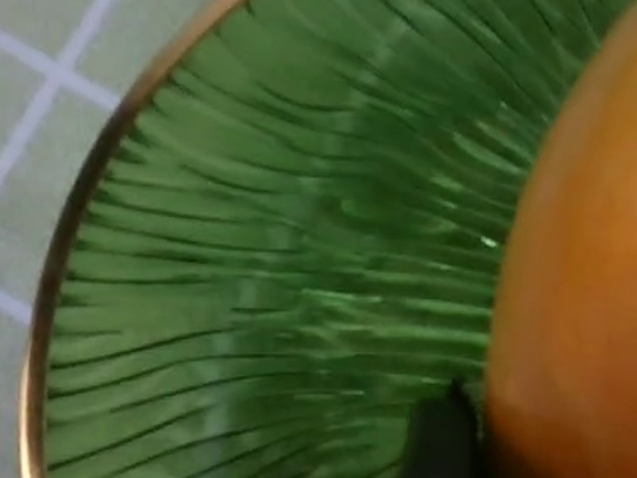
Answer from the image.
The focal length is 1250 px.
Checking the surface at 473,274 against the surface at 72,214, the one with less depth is the surface at 72,214.
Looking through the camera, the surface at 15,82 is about 22.5 centimetres away.
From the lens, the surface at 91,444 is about 19.2 centimetres away.
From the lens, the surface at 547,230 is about 10.2 centimetres away.
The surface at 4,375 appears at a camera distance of 22.0 centimetres.
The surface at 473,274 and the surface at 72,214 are 7.3 centimetres apart.
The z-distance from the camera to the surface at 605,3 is 22.1 centimetres.
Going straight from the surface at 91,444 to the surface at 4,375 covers 3.5 centimetres.
